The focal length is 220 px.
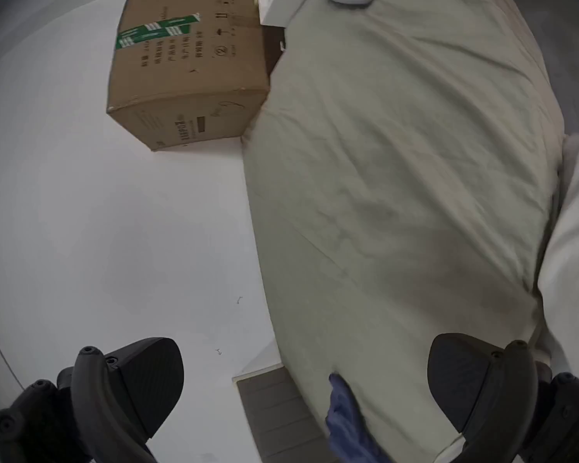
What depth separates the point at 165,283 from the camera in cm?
109.2

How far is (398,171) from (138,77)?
2.302 feet

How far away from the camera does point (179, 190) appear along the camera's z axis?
1062 millimetres

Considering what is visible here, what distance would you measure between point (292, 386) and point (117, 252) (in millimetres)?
1314

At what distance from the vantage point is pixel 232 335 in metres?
1.264

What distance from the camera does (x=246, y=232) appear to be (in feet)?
4.004

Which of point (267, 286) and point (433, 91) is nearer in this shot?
point (433, 91)

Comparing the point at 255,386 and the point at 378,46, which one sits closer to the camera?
the point at 378,46

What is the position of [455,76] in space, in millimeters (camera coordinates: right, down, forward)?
(151, -145, 131)

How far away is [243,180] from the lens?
46.36 inches

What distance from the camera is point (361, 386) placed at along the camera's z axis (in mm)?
386

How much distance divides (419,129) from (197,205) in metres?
1.112

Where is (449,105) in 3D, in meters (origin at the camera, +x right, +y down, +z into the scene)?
(0.150, -0.122, 0.149)

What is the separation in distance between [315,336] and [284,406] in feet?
2.801

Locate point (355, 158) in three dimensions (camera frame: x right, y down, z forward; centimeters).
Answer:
(9.6, -10.7, 30.1)

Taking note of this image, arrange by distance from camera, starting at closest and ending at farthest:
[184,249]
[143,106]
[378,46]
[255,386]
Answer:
[378,46], [143,106], [184,249], [255,386]

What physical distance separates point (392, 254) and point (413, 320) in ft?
0.308

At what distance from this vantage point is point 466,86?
125 millimetres

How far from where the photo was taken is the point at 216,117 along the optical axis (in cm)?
70.2

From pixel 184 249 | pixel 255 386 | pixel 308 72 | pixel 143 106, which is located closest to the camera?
pixel 308 72

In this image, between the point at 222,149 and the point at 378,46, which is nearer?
the point at 378,46

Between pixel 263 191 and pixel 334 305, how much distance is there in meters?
0.514

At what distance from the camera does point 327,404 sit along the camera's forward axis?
1.954ft
